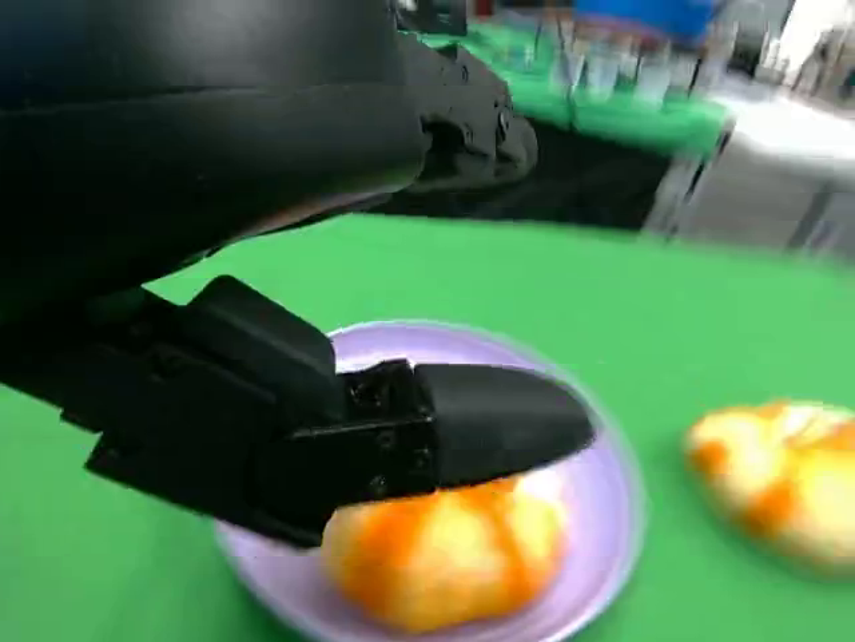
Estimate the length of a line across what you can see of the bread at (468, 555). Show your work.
Real span ≈ 9.9 cm
Edge pixels: (331, 580), (567, 538)
Apparent span = √((567 - 331)² + (580 - 538)²) = 240 px
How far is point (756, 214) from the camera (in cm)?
108.9
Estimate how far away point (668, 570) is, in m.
0.24
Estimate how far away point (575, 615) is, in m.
0.19
